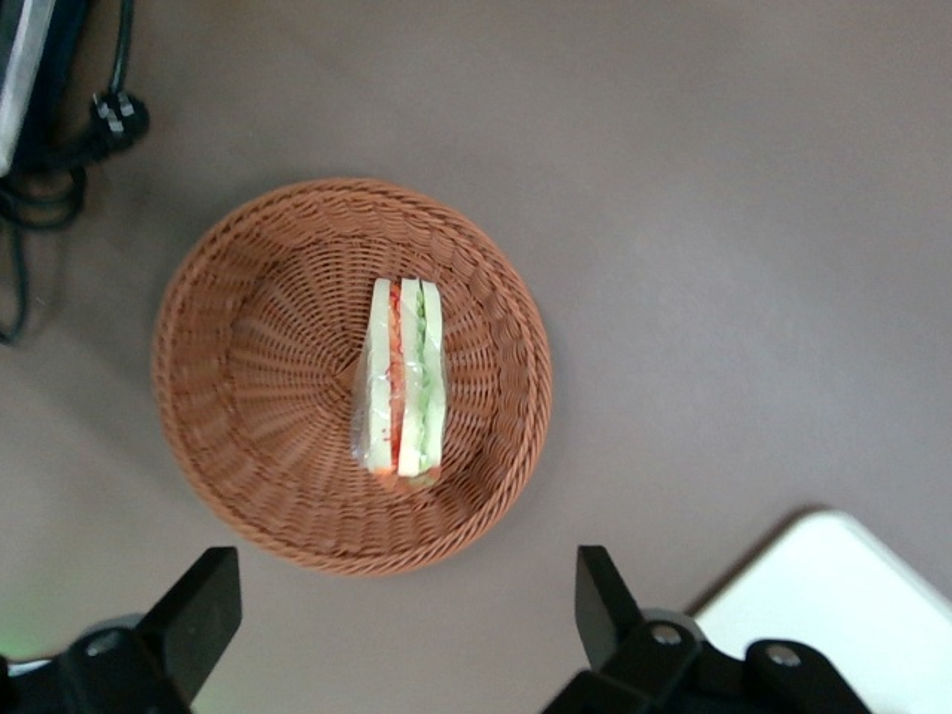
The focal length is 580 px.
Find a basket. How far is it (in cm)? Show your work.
Location: (253, 372)
Opposite edges: (153, 377), (551, 377)
Size in pixels = 551 − 153 = 398 px
True size ≈ 29.2 cm
Depth = focal length × true size ÷ size in pixels = 580 × 29.2 ÷ 398 = 42.6 cm
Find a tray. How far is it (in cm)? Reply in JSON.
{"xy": [841, 595], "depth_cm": 47.9}
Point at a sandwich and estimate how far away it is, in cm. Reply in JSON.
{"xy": [403, 378], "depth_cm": 37.3}
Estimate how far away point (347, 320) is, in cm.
44.3
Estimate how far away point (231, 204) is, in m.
0.452
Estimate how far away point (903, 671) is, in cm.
48.7
